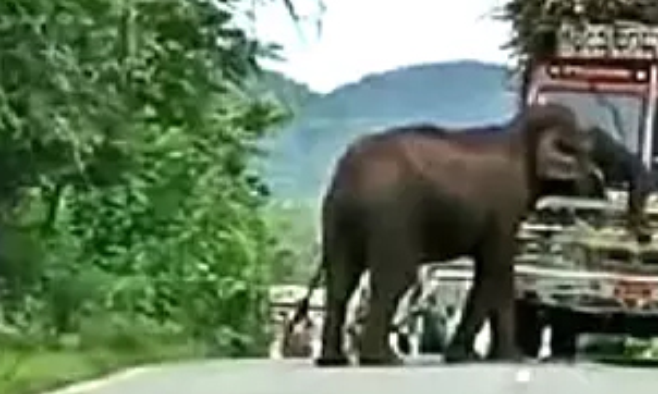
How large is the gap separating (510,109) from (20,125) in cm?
825

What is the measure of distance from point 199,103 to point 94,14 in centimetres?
652

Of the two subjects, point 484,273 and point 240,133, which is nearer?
point 484,273

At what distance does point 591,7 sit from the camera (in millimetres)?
38586

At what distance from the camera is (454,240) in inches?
1469

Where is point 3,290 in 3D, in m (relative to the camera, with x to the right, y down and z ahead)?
(-3.23, 0.93, 38.29)

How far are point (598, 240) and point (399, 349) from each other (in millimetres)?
4007

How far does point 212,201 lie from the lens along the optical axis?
4726 cm

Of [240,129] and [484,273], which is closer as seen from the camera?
[484,273]

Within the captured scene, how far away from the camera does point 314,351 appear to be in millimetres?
43721

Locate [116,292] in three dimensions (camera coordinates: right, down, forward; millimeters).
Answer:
(-2371, 1071, 43012)

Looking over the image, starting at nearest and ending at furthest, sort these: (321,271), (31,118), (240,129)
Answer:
1. (31,118)
2. (321,271)
3. (240,129)

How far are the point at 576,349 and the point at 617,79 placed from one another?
5513 millimetres

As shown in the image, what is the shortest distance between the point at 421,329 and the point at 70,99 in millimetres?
10310

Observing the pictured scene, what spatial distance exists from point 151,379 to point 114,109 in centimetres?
461

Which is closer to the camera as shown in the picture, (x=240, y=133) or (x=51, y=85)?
(x=51, y=85)

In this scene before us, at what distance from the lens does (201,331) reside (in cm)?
4790

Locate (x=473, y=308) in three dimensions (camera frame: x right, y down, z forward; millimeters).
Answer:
(1422, 1091, 37695)

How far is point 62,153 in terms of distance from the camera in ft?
114

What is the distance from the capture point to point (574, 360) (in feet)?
134

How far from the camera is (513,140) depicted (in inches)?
1471

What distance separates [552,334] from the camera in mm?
40509

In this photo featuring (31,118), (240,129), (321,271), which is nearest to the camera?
(31,118)
